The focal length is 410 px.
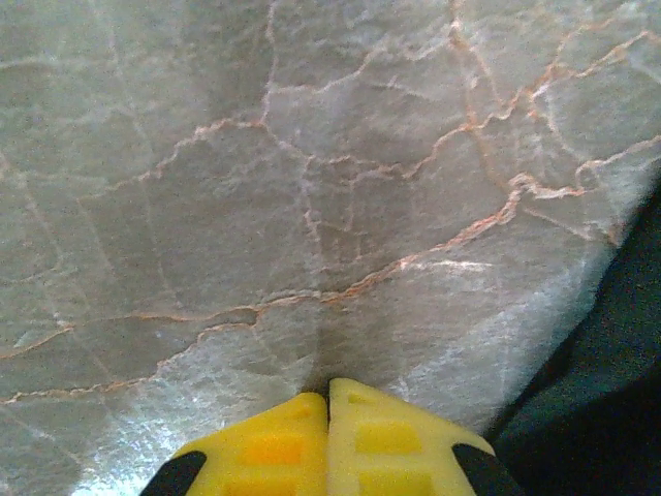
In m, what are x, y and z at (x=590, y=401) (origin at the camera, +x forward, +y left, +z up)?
(0.087, -0.057, -0.033)

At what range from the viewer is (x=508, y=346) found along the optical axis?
0.290 ft

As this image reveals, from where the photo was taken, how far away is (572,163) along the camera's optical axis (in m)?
0.069

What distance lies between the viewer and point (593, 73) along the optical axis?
6.2 cm

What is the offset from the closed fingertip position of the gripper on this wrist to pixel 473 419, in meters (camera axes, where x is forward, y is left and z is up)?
(0.006, -0.035, -0.007)

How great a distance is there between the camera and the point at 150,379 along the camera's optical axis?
85 mm

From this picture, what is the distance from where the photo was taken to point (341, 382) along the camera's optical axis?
3.49 inches

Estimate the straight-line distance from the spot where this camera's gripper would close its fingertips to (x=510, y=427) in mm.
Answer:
46

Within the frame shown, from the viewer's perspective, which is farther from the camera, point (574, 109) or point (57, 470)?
point (57, 470)

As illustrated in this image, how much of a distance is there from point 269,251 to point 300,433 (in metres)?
0.032

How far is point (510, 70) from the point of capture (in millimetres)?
61

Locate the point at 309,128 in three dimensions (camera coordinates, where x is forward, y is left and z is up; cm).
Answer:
(6.3, 0.3, 1.9)

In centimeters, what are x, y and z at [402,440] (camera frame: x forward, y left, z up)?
(7.0, -1.3, -3.3)

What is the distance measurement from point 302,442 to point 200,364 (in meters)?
0.028

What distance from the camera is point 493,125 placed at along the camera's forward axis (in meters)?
0.065

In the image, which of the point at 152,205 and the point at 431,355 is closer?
the point at 152,205

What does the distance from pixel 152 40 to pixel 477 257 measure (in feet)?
0.211

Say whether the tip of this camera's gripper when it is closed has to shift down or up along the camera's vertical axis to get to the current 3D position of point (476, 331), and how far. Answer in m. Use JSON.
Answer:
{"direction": "up", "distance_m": 0.017}

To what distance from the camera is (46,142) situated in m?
0.061

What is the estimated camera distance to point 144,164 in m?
0.063

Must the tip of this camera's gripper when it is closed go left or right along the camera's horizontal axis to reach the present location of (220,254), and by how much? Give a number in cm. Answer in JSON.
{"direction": "left", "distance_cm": 2.0}

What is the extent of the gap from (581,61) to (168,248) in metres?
0.073

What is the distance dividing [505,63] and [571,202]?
29 mm

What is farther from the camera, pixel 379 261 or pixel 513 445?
pixel 513 445
